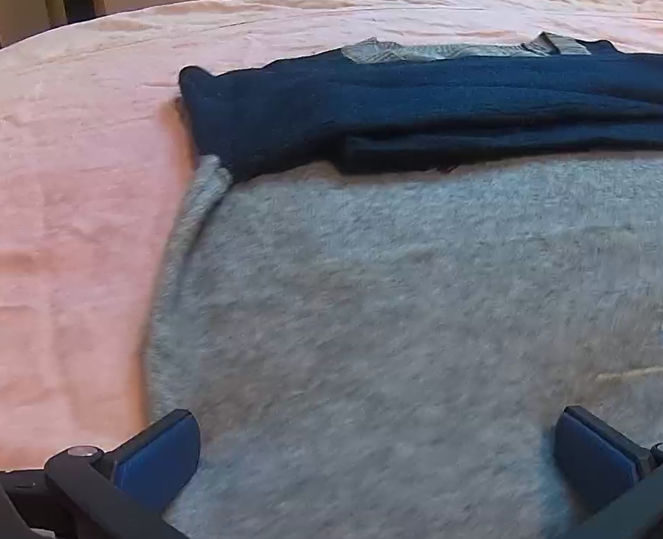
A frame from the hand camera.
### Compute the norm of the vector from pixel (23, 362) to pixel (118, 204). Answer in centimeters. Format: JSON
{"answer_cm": 10.0}

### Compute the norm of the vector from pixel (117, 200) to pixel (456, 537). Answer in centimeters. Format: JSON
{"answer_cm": 21.3}

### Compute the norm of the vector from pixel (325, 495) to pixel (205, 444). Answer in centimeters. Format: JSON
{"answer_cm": 3.6}

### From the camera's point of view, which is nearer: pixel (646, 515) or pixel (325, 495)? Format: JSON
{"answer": "pixel (646, 515)"}

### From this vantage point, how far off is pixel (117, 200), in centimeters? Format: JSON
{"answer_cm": 25.2}

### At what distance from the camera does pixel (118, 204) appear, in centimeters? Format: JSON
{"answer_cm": 24.9}

